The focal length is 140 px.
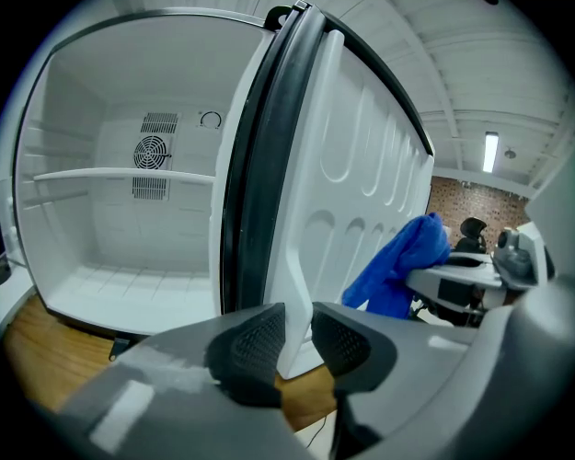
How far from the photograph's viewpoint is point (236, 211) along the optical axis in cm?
9.6

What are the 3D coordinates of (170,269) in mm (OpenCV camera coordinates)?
(-271, 89, 264)

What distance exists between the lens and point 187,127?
0.230 m

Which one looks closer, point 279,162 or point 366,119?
point 279,162

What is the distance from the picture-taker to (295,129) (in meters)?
0.085

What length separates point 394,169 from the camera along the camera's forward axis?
161mm

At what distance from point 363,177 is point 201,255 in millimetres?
381

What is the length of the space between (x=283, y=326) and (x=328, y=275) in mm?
79

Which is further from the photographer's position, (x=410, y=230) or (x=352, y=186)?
(x=352, y=186)

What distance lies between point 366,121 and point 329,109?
0.070m

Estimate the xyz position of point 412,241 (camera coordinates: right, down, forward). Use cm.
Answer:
(11.6, 1.0, 10.1)

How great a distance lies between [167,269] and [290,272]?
0.327m

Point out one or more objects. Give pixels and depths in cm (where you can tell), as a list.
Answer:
- open door [364, 178]: 14.3 cm
- fridge [133, 178]

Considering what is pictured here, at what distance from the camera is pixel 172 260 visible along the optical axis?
0.976 feet

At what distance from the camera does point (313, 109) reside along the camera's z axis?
78mm

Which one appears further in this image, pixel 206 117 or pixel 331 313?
pixel 206 117

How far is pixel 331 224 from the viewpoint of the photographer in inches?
5.44

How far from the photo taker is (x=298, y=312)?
10.3 cm
